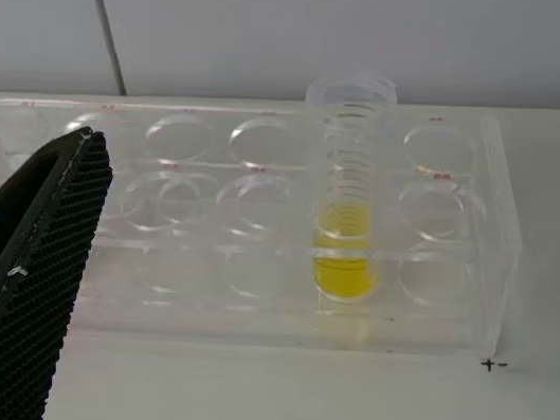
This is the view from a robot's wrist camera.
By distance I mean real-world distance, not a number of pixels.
pixel (255, 377) distance from pixel (256, 405) = 13 millimetres
nearest to cam (pixel (255, 377)|pixel (254, 16)) = Pixel (255, 377)
pixel (230, 256) or pixel (400, 8) farther away = Pixel (400, 8)
